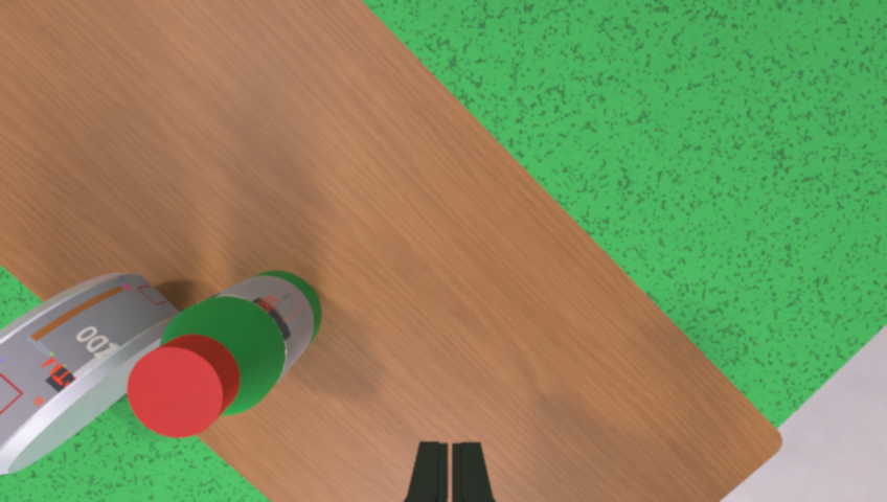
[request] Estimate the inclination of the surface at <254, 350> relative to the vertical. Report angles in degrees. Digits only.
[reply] 26
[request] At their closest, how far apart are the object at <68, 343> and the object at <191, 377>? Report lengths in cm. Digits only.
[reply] 1.0
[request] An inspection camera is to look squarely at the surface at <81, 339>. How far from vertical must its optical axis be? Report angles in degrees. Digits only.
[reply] 52
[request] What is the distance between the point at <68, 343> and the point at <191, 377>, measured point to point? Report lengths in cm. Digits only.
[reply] 5.9
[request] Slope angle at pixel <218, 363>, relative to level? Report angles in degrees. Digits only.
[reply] 90
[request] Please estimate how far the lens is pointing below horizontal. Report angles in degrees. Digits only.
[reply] 82
